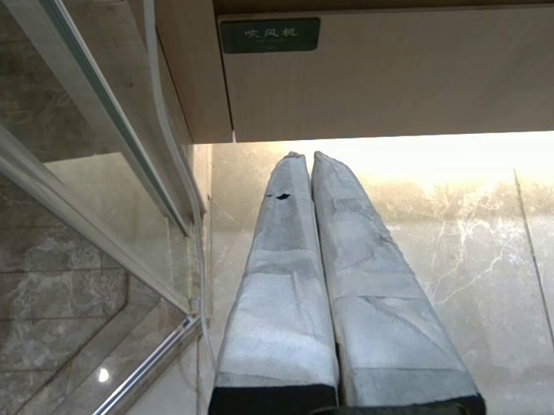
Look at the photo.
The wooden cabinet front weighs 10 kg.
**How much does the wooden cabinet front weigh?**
10 kg

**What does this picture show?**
Two long gripper fingers wrapped in worn, pale grey material point toward a wooden cabinet front in a tiled room with a glass panel on the left.

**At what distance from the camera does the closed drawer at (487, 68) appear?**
About 577 millimetres

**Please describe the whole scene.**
A gripper with two pale, wrapped fingers reaches in from the bottom, below a light wooden cabinet front with a small green label. Brightly lit, marble-patterned tiles are behind the fingers. On the left, a pale cord hangs beside a metal-framed glass panel, with darker grey-brown tiles seen through it.

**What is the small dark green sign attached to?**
The wooden cabinet front

